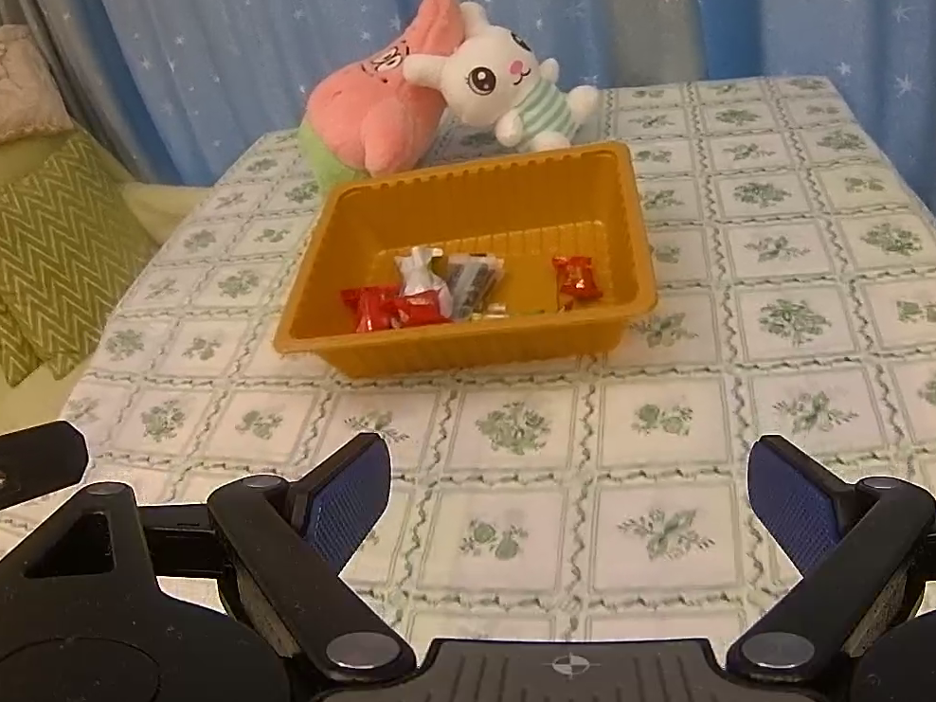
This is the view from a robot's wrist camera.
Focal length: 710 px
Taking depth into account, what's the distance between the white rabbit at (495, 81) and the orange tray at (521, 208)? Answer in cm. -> 15.0 cm
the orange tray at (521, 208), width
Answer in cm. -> 27.1 cm
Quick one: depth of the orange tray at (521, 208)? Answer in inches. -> 24.5 in
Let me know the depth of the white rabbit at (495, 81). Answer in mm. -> 683 mm
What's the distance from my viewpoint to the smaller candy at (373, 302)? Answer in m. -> 0.540 m
